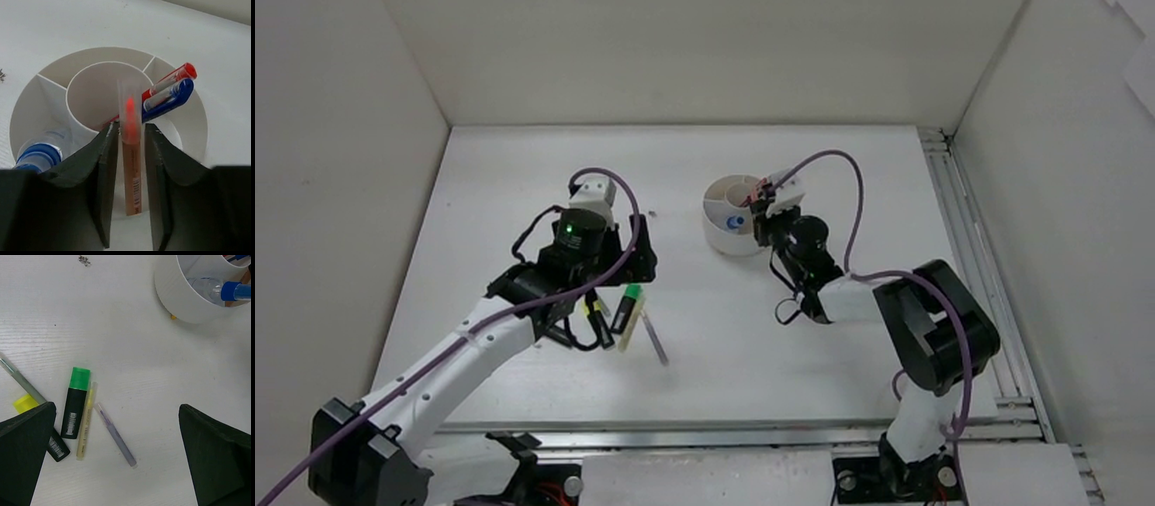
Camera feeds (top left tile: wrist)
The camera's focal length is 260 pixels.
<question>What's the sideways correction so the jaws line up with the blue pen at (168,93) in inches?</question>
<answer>Looks like 0.8 in right.</answer>
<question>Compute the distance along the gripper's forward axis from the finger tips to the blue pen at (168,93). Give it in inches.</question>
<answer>0.4 in forward.</answer>
